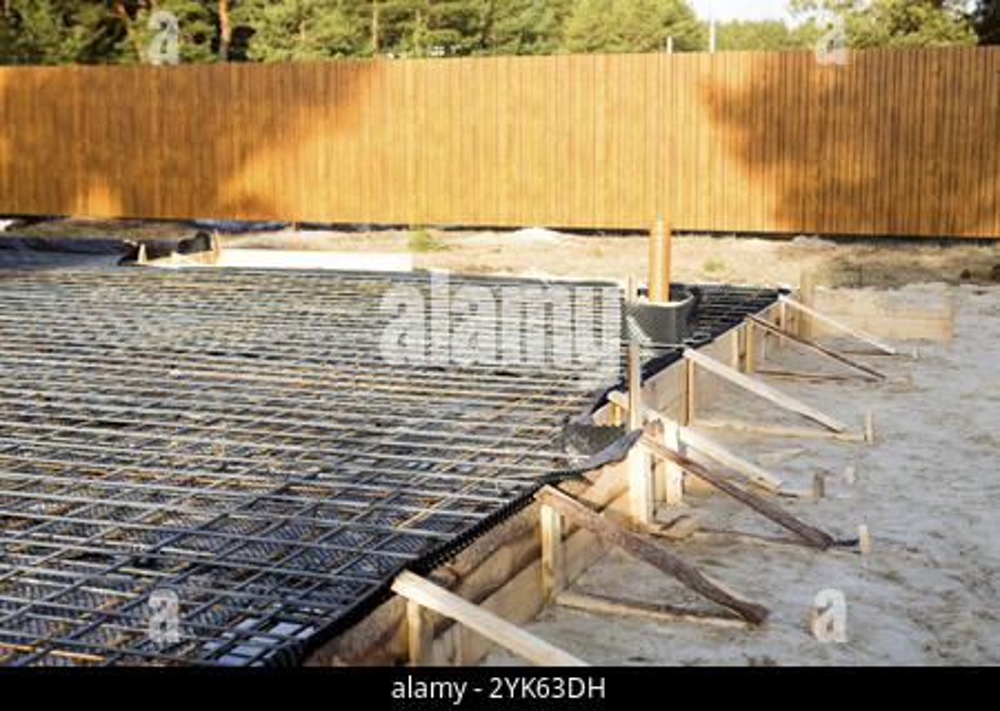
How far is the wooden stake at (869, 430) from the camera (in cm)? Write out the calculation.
Edge pixels: (868, 412), (870, 443)
Actual span ≈ 21.4 cm
Apparent span = sqrt((870 - 868)^2 + (443 - 412)^2) = 31 px
Focal length ≈ 1210 px
Distance from the camera = focal length * actual span / apparent span = 1210 * 21.4 / 31 = 835.3 cm
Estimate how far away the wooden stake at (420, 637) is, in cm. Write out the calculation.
Edge pixels: (412, 600), (415, 666)
Actual span ≈ 23.9 cm
Apparent span = sqrt((415 - 412)^2 + (666 - 600)^2) = 66 px
Distance from the camera = focal length * actual span / apparent span = 1210 * 23.9 / 66 = 438.2 cm
